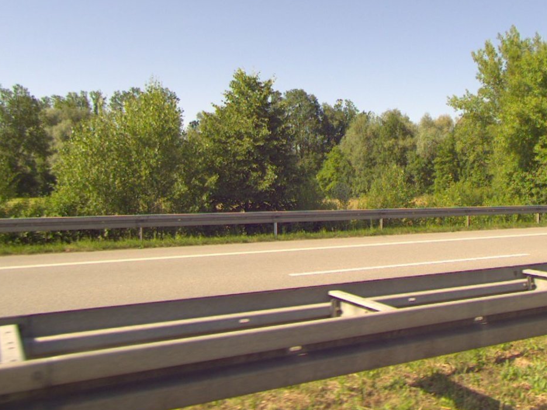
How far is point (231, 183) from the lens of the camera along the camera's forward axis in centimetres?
1915

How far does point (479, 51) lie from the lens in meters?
55.2

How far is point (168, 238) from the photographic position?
15174mm

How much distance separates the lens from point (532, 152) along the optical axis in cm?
2533

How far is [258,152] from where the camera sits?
733 inches

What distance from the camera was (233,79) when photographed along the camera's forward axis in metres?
20.0

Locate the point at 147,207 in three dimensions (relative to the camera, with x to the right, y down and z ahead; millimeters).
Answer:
(-3786, 57, 17462)

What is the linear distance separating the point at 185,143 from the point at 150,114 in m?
1.34

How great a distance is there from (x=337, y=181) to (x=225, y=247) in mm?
9767

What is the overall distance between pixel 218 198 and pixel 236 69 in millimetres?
4356

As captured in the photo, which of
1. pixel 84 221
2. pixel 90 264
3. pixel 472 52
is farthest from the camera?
pixel 472 52

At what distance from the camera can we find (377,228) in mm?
18422

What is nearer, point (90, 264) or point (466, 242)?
point (90, 264)

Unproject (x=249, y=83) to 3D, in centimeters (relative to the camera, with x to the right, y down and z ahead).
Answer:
(-85, -409, 1993)

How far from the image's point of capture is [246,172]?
2020cm

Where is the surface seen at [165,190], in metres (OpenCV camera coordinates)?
(-3.34, -0.45, 17.87)

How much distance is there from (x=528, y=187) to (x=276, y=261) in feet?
70.6

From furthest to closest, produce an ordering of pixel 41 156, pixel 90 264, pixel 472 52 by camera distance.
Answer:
pixel 472 52 > pixel 41 156 > pixel 90 264

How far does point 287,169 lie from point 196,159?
11.5 ft

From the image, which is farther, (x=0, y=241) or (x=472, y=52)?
(x=472, y=52)

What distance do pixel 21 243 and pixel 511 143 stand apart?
2259 centimetres

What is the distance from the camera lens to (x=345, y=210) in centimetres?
1829

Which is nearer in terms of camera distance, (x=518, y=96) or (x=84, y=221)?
(x=84, y=221)
